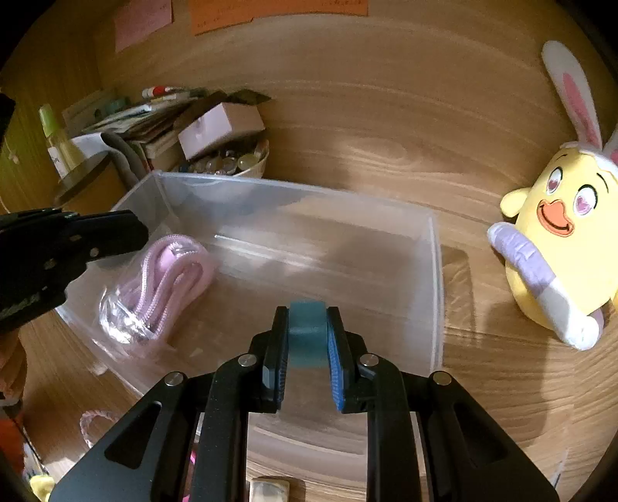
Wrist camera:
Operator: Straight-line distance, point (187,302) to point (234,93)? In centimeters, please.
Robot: Approximately 20.2 centimeters.
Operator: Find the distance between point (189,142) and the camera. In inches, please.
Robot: About 8.5 inches from the camera.
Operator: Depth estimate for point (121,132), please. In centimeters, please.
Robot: Depth: 15.7 centimeters.
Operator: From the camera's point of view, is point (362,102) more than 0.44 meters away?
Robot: Nope.
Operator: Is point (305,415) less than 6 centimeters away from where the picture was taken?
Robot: Nope.
